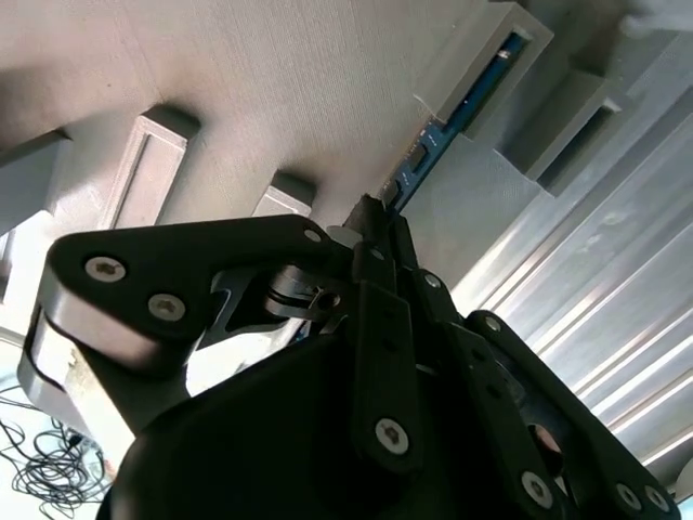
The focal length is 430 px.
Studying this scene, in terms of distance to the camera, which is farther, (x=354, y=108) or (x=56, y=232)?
(x=56, y=232)

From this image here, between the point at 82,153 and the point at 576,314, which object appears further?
the point at 576,314

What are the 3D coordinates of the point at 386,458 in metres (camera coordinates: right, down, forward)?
(0.006, 0.029, 0.062)

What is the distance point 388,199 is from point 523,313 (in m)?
0.094

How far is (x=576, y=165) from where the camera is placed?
0.133 meters

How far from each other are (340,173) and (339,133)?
15 mm

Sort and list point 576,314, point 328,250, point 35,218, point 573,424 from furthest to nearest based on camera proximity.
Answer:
point 576,314
point 35,218
point 328,250
point 573,424

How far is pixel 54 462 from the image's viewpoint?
4.566ft

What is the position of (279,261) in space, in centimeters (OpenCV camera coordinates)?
(-1.6, 0.1, 10.6)

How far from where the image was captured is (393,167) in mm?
159

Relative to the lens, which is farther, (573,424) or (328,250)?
(328,250)

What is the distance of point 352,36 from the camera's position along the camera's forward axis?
5.36 inches

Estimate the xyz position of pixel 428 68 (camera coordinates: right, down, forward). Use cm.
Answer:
(2.7, -6.2, 14.1)

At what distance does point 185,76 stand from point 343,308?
0.098 meters

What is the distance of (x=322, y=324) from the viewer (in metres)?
0.112

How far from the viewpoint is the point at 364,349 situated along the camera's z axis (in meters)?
0.081

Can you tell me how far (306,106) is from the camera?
0.483ft

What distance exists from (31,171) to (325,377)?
0.129m

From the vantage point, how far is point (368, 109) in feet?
0.486

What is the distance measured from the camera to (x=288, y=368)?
0.078 metres

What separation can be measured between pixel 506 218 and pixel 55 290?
0.153m

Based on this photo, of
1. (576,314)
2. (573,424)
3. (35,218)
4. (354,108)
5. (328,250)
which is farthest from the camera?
(576,314)

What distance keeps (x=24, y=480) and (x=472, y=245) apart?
1858mm
